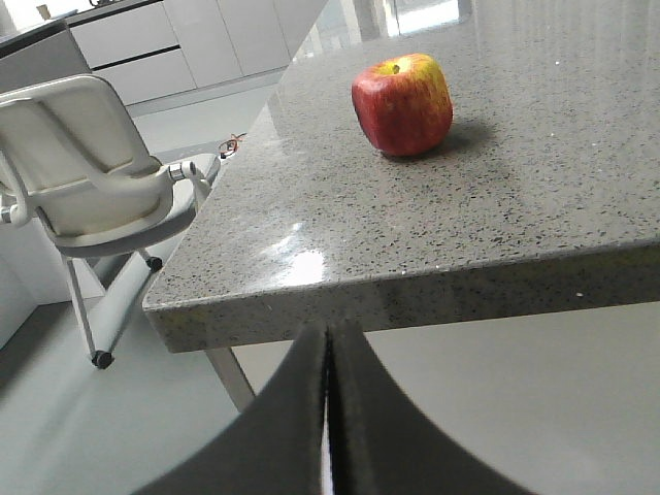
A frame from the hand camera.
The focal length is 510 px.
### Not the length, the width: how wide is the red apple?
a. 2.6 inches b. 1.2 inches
a. 2.6 inches

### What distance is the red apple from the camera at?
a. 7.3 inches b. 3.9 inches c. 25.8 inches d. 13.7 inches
d. 13.7 inches

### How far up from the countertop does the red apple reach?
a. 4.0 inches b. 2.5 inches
b. 2.5 inches

